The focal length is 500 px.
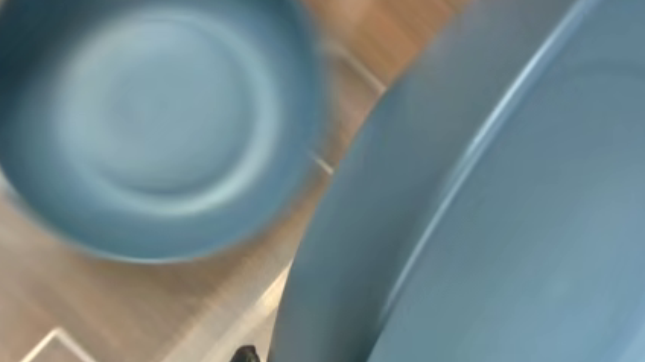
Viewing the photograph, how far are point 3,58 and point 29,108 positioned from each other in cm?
3.2

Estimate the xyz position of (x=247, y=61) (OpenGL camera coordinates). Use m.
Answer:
(-0.051, 0.080, -0.330)

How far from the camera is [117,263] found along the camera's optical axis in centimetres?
32.3

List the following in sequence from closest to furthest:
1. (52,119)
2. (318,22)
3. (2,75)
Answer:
(2,75) < (52,119) < (318,22)

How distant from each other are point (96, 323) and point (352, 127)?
22.3 centimetres

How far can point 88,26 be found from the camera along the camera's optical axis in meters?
0.306

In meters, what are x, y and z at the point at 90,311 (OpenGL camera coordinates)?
(-0.155, -0.087, -0.316)

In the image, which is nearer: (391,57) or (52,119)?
(52,119)

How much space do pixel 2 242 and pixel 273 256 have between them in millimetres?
180

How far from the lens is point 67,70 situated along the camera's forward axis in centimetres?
30.4

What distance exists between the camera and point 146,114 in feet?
1.040

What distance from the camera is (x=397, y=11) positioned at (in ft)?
1.244

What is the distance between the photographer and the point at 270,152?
1.054ft

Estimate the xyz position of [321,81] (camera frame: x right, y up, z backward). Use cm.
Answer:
(-0.1, 6.3, -31.6)

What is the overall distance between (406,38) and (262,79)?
0.397 feet

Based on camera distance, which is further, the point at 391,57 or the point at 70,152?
the point at 391,57

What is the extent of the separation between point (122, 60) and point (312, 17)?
13.9 centimetres

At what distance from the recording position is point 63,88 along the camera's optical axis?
0.996ft

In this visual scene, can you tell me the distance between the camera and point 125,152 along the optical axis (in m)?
0.312

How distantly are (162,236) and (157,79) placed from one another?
0.342 ft

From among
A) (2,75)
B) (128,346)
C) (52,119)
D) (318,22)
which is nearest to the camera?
(2,75)

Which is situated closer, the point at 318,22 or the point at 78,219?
the point at 78,219

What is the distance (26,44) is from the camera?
0.910 feet
